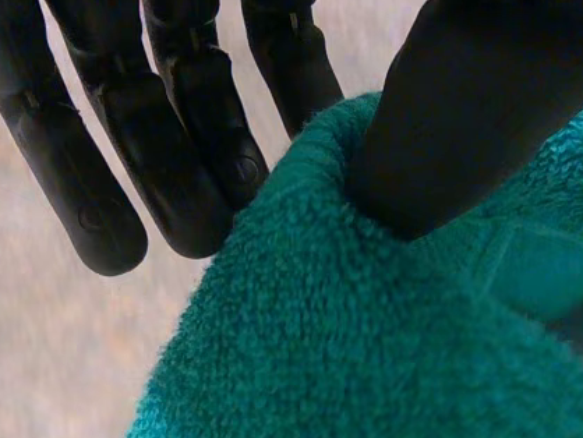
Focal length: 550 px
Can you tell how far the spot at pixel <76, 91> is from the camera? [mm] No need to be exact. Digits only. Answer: 619
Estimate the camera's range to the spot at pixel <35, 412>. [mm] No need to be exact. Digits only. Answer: 600
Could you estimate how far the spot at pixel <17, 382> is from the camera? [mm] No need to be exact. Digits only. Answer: 594
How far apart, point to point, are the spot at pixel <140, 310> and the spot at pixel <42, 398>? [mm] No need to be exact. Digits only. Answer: 150
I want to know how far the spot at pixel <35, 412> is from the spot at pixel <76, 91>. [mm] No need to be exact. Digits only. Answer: 373
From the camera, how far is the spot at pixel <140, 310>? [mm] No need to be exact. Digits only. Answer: 637
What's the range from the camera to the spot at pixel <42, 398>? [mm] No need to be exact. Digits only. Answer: 602
